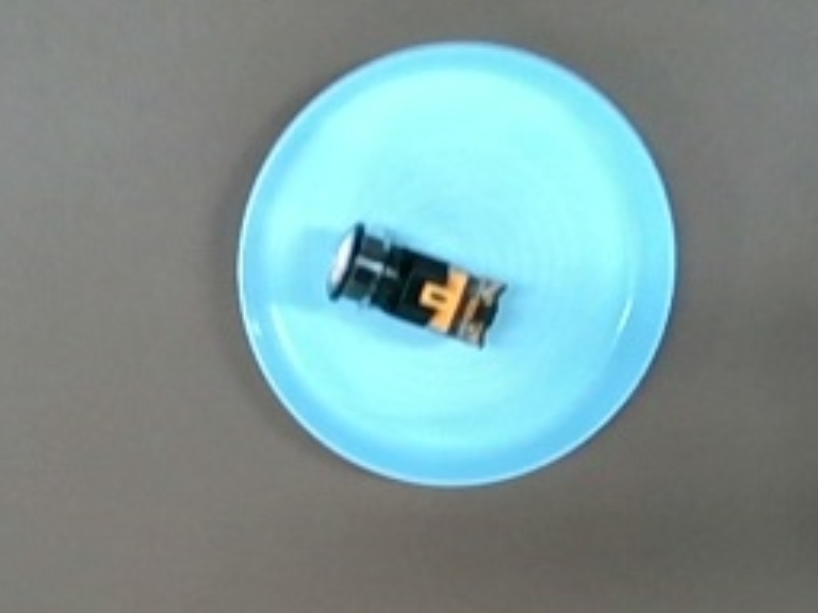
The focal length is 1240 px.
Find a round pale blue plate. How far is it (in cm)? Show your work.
Position in the image: (576, 394)
Edges: (456, 43), (456, 486)
Span in pixels = 486 − 43 = 443 px
True span ≈ 18.8 cm
Depth = focal length × true span ÷ span in pixels = 1240 × 18.8 ÷ 443 = 52.6 cm
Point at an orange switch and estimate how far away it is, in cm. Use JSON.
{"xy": [420, 288], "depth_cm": 50.5}
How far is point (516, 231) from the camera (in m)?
0.537
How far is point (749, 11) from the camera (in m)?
0.526
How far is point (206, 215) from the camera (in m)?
0.536
